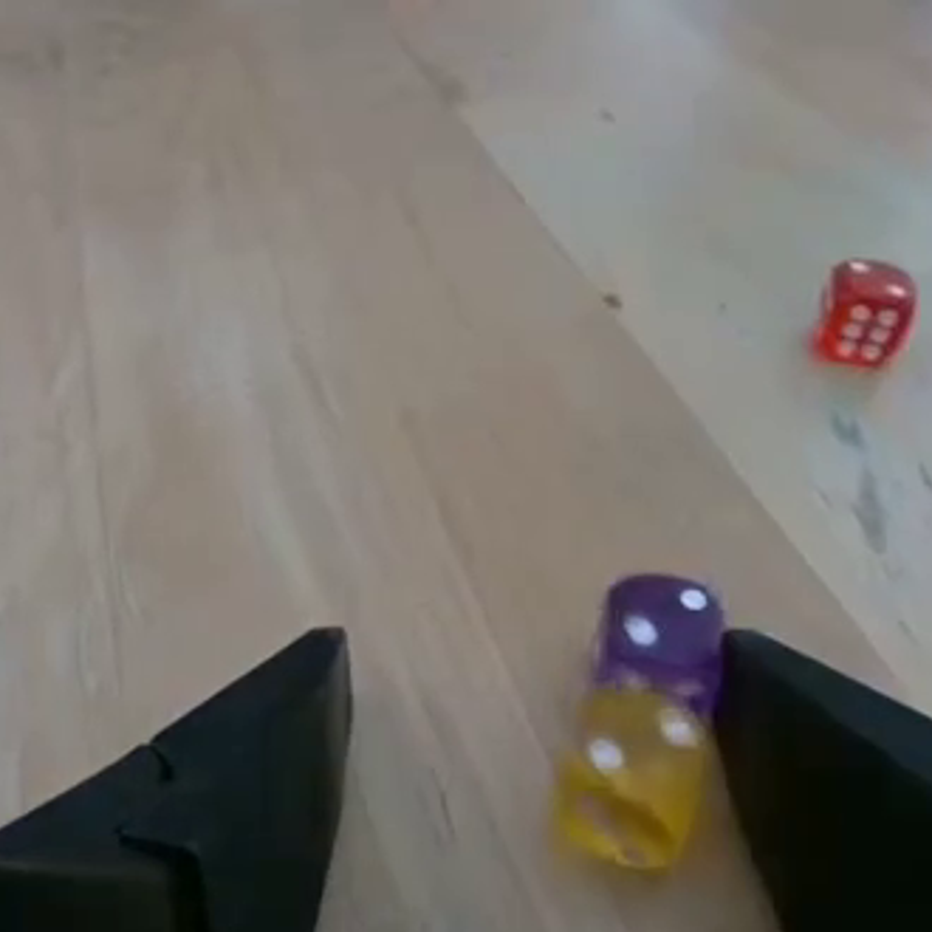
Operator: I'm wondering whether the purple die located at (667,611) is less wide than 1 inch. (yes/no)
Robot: Yes.
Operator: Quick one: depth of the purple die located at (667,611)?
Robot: About 4.1 inches.
